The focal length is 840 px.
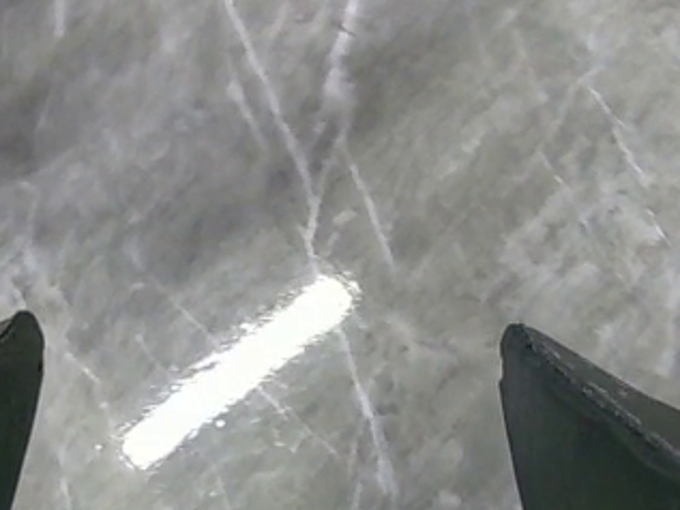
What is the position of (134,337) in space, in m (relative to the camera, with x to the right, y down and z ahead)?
(-0.087, 0.035, 0.349)

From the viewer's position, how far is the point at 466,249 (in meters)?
0.341

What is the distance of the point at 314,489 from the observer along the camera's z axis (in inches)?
13.09

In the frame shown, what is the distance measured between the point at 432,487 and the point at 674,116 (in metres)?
0.176

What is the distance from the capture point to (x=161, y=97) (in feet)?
1.196

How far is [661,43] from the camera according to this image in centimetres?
34.6

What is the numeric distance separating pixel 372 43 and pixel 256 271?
109mm

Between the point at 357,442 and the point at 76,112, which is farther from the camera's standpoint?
the point at 76,112

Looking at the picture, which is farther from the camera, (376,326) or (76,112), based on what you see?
(76,112)

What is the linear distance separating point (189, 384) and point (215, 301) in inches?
1.41

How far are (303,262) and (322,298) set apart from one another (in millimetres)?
17

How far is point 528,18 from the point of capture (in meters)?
0.353

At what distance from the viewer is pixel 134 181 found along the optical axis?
0.360 m

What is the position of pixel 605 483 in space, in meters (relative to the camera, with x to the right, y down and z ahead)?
(0.031, 0.027, 0.101)

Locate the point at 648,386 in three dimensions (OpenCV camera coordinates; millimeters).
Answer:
(118, 50, 326)

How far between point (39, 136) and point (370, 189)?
0.150 meters

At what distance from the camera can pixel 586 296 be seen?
1.094 ft

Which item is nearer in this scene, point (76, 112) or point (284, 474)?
point (284, 474)

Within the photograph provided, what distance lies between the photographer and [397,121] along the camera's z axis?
0.352 meters

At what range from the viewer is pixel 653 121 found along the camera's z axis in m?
0.341

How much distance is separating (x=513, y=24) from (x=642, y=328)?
13.5 centimetres
